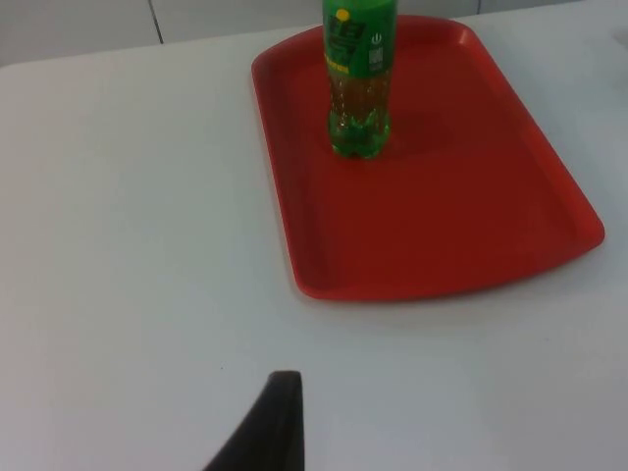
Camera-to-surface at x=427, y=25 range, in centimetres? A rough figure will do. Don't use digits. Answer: Sixty-eight centimetres
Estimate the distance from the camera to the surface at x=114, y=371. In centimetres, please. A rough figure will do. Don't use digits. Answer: Forty-four centimetres
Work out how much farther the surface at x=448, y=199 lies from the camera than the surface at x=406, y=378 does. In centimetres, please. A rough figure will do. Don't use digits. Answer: Eleven centimetres
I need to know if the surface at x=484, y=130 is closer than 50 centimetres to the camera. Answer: No
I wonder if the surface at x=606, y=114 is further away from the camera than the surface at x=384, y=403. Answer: Yes
